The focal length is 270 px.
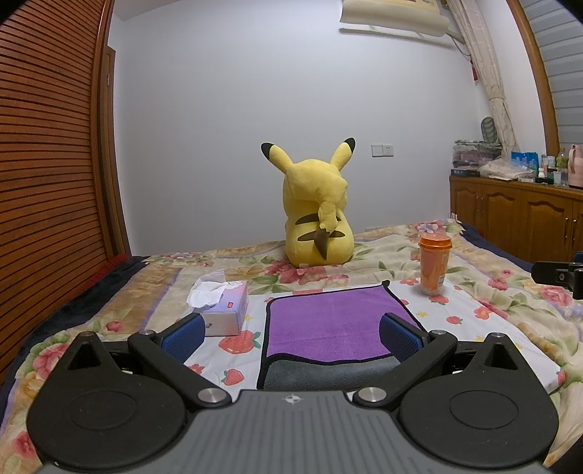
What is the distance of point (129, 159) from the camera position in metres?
1.654

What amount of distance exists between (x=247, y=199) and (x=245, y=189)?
7.1 cm

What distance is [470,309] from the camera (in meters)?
0.482

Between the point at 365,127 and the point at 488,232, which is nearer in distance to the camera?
the point at 488,232

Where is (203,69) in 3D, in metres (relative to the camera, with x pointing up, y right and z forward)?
(1.302, -0.653, 1.522)

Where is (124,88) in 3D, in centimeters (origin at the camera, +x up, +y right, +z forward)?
(126.5, -131.4, 148.5)

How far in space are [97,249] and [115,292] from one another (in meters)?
0.231

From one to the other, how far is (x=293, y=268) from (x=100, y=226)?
0.728 m

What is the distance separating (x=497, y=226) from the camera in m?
1.363

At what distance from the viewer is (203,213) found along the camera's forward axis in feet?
5.948

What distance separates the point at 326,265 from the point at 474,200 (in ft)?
4.643

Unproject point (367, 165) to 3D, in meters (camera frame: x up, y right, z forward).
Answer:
(0.617, 0.511, 1.804)

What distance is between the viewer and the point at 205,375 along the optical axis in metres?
0.382

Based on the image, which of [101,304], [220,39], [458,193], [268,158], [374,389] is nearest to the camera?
[374,389]

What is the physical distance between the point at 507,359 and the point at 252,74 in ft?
6.579

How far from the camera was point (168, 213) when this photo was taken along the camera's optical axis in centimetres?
179.2

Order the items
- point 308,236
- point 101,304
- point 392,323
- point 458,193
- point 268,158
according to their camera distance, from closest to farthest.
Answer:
1. point 392,323
2. point 101,304
3. point 308,236
4. point 268,158
5. point 458,193

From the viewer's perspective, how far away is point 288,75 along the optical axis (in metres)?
1.594

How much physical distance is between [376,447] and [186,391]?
0.048 metres

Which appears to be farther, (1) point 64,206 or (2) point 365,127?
(2) point 365,127

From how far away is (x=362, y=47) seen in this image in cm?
155.8

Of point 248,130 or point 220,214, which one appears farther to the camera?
point 220,214

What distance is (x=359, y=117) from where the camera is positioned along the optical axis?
1706mm
